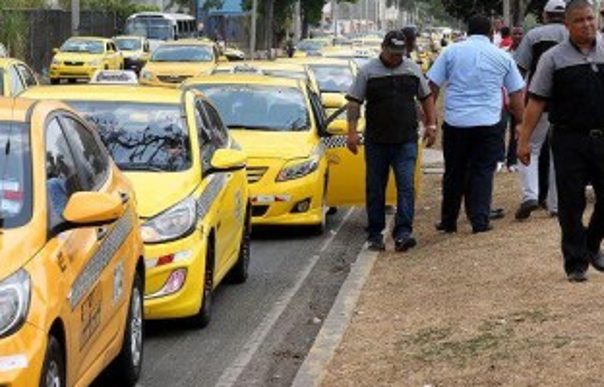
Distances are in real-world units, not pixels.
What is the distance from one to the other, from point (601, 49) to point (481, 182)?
4.04m

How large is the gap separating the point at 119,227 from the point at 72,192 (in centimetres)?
72

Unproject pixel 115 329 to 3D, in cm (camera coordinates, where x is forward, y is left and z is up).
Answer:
(909, 94, -69)

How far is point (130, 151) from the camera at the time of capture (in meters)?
12.3

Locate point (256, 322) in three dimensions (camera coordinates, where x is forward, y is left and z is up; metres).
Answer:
(12.25, 0.31, -0.87)

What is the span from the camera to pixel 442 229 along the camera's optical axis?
1595cm

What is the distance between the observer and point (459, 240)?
15.0m

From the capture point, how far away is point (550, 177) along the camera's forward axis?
618 inches

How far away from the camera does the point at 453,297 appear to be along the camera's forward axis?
39.2 feet

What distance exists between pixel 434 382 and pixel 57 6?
61.8 m

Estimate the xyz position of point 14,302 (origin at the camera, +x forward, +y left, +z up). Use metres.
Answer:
(7.15, 1.14, -0.43)

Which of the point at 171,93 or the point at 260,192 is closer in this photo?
the point at 171,93

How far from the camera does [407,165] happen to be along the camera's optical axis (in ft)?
48.5

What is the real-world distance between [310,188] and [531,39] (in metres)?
2.47

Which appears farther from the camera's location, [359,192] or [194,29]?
[194,29]

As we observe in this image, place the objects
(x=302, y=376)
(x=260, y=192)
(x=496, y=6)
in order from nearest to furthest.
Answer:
(x=302, y=376), (x=260, y=192), (x=496, y=6)

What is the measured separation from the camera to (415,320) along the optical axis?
11232mm

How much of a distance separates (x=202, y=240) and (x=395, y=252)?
153 inches

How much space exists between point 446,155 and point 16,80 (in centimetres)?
813

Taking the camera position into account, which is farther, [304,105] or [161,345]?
[304,105]

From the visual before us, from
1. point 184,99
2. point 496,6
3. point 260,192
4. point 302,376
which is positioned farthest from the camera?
point 496,6

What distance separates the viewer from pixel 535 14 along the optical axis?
232 ft

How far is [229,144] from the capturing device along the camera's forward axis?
13705mm
